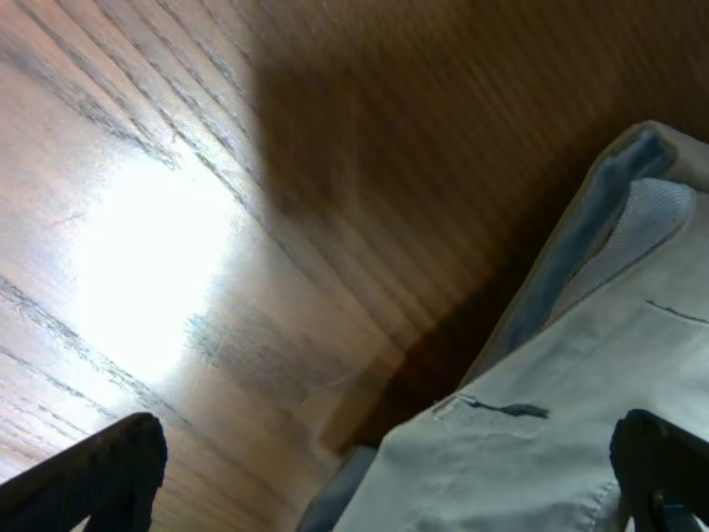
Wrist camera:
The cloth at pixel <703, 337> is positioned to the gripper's right.
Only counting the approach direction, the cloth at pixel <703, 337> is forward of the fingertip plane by 3 in.
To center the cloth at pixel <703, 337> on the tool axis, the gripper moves 4 in right and 1 in down.
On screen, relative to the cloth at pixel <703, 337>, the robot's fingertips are lower.
